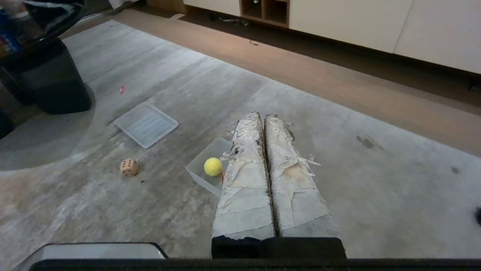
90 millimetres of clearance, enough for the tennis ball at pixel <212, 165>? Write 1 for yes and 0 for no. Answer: 1
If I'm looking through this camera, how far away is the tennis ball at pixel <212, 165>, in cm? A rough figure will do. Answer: 86 centimetres, roughly.
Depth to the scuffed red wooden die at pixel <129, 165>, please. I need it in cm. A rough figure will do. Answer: Roughly 90 centimetres from the viewpoint.
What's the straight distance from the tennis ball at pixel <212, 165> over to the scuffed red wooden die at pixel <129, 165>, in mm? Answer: I get 320 millimetres.
